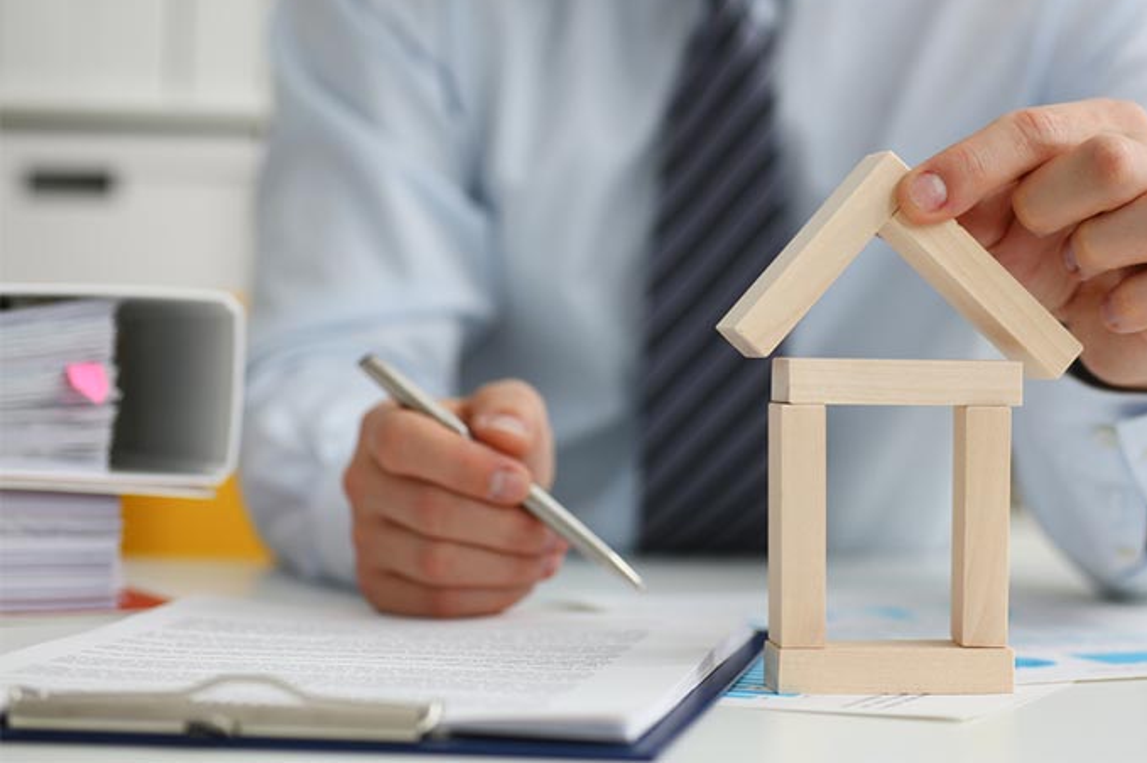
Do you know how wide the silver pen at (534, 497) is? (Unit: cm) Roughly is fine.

about 1 cm

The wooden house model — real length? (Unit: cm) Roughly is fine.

about 17 cm

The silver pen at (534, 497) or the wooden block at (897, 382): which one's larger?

the silver pen

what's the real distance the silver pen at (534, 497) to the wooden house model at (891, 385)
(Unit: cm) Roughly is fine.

about 18 cm

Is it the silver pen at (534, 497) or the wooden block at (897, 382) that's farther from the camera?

the silver pen

